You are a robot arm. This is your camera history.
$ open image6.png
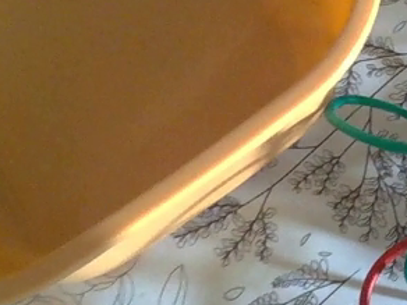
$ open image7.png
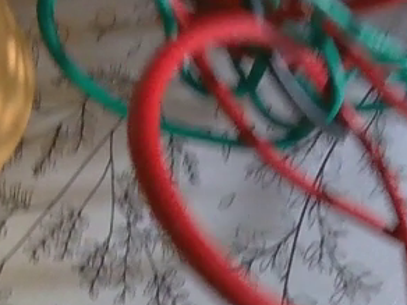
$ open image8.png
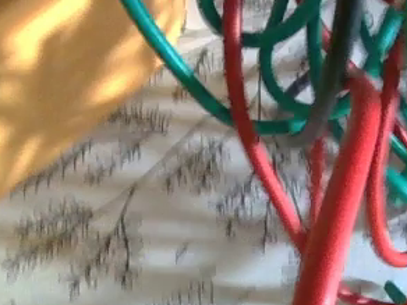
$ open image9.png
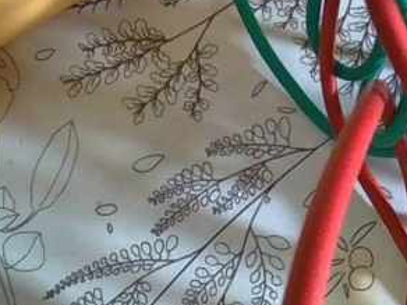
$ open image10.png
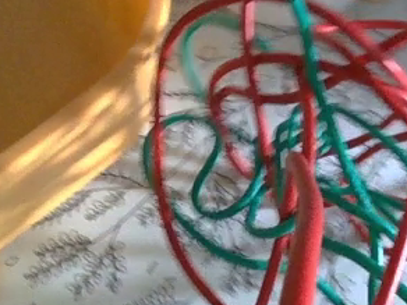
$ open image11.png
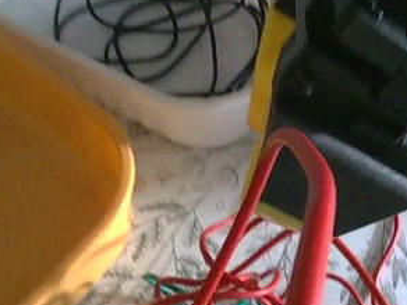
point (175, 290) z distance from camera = 30 cm.
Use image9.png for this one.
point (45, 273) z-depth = 12 cm.
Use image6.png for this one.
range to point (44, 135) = 21 cm.
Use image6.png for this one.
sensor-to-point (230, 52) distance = 20 cm.
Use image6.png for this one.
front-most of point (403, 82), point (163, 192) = Point (163, 192).
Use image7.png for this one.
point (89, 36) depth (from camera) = 18 cm.
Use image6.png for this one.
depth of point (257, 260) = 18 cm.
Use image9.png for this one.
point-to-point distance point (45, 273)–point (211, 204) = 4 cm.
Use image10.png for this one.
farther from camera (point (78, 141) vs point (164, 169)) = Point (164, 169).
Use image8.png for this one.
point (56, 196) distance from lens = 15 cm.
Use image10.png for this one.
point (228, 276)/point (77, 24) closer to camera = Point (228, 276).
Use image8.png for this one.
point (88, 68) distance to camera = 11 cm.
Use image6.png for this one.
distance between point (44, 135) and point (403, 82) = 13 cm.
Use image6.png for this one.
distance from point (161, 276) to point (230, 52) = 8 cm.
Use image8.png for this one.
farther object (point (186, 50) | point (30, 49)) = Point (186, 50).
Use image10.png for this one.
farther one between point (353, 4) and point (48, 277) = Point (353, 4).
